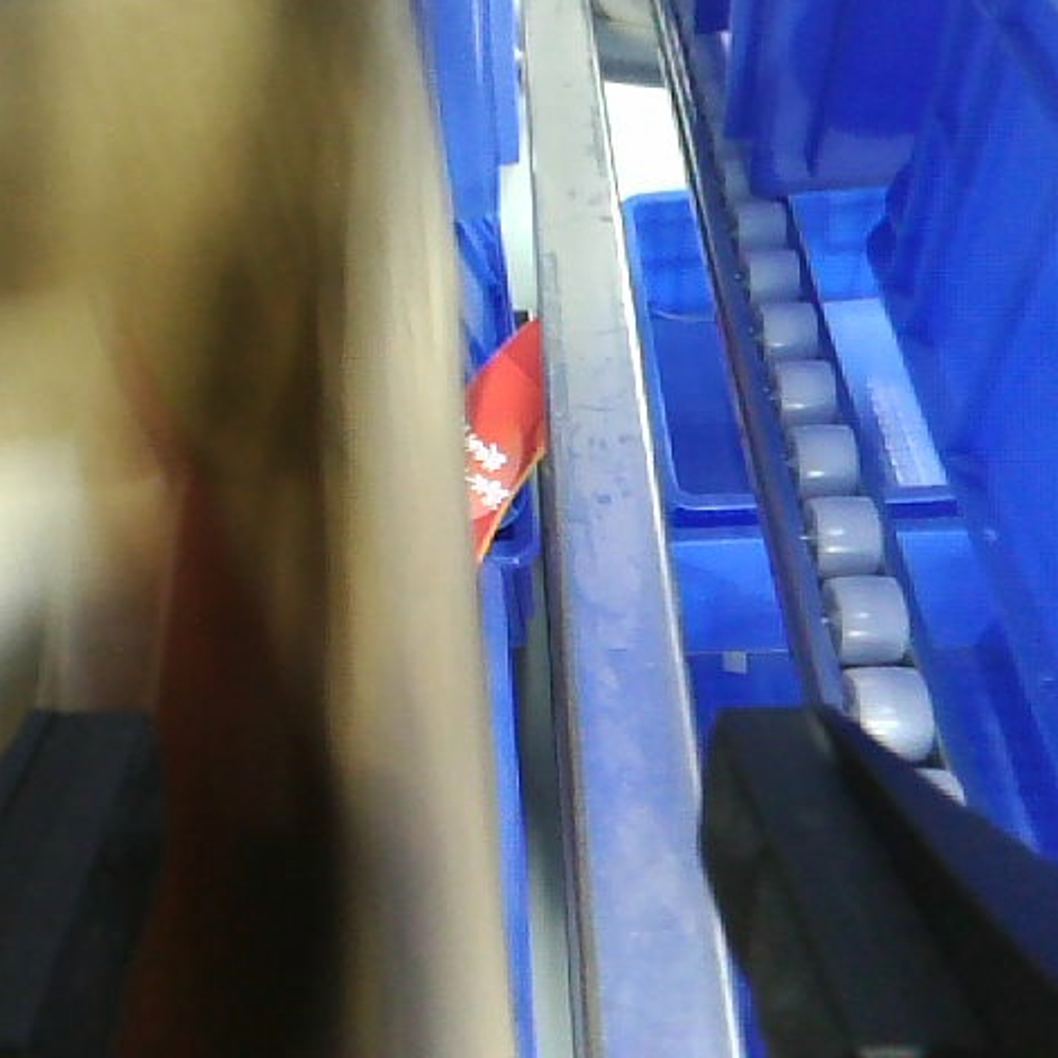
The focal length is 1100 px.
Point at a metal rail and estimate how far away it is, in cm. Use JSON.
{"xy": [598, 544], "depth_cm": 35.8}
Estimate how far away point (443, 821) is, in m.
0.115
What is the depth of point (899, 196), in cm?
49.0
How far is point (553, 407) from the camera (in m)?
0.400
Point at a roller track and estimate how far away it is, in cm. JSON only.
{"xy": [834, 477], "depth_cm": 40.3}
